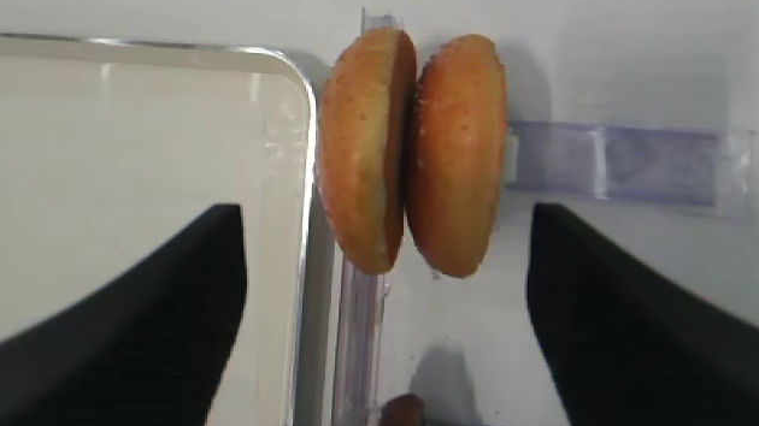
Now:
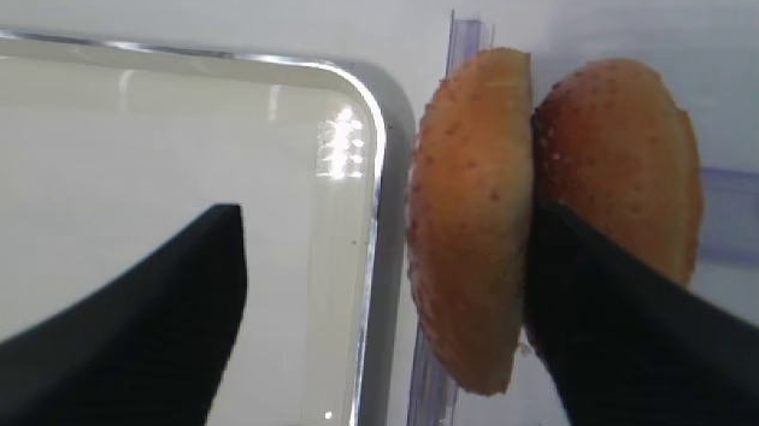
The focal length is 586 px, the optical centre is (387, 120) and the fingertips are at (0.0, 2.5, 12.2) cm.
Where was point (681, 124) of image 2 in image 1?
[498, 73]
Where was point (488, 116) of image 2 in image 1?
[364, 68]
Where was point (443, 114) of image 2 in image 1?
[337, 70]
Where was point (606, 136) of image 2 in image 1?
[449, 83]
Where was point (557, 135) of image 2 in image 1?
[423, 87]
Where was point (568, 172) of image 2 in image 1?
[427, 112]
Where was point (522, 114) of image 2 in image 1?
[388, 67]
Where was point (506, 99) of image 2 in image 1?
[377, 57]
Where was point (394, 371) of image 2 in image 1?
[330, 301]
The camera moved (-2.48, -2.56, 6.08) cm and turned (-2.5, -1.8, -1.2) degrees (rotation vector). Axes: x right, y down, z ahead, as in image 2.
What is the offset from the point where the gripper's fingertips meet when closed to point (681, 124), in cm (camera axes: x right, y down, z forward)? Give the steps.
Same point in image 1: (498, 73)
Lens distortion: small
Without the rotation = (498, 73) rotated by (2.5, 1.8, 1.2) degrees = (519, 49)
Parallax in x = 519 - 681 = -162 px
Pixels from centre = 519 - 387 = 132 px
Depth = (focal length * move right - pixels from centre * move ahead) / parallax = (586 * (-2.48) - 132 * 6.08) / (-162) = (-1453.28 - 802.56) / (-162) = -2255.84 / (-162) = 13.9 cm
Right of the camera = (x - centre x) * depth / focal length = (681 - 387) * 13.9 / 586 = 7.0 cm
Down from the camera = (y - centre y) * depth / focal length = (124 - 120) * 13.9 / 586 = 0.1 cm
Offset = (right, down, depth) - fingertips = (7.0, 0.1, 13.9) - (0.0, 2.5, 12.2) = (7.0, -2.4, 1.7) cm
Between the fingers? no
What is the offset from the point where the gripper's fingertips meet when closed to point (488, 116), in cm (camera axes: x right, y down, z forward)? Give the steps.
Same point in image 1: (364, 68)
Lens distortion: small
Without the rotation = (364, 68) rotated by (2.5, 1.8, 1.2) degrees = (384, 42)
Parallax in x = 384 - 488 = -104 px
Pixels from centre = 384 - 387 = -3 px
Depth = (focal length * move right - pixels from centre * move ahead) / parallax = (586 * (-2.48) - (-3) * 6.08) / (-104) = (-1453.28 - (-18.24)) / (-104) = -1435.04 / (-104) = 13.8 cm
Right of the camera = (x - centre x) * depth / focal length = (488 - 387) * 13.8 / 586 = 2.4 cm
Down from the camera = (y - centre y) * depth / focal length = (116 - 120) * 13.8 / 586 = -0.1 cm
Offset = (right, down, depth) - fingertips = (2.4, -0.1, 13.8) - (0.0, 2.5, 12.2) = (2.4, -2.6, 1.6) cm
Between the fingers? no
